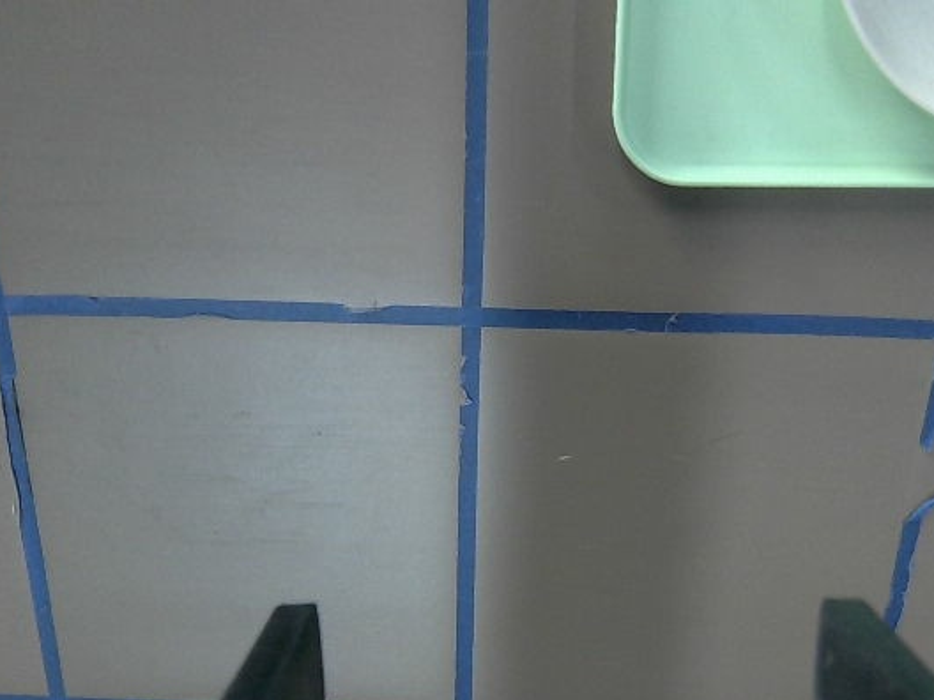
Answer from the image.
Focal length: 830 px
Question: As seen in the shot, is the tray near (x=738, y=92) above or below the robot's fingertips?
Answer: In the shot, the tray near (x=738, y=92) is above the robot's fingertips.

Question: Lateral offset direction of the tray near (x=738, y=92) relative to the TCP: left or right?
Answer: Right!

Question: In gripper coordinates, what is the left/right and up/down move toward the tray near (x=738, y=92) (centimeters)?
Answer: It's 8.8 cm to the right and 14.0 cm up in the gripper's frame.

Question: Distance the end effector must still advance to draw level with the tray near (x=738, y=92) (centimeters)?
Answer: Estimated 25.5 cm.

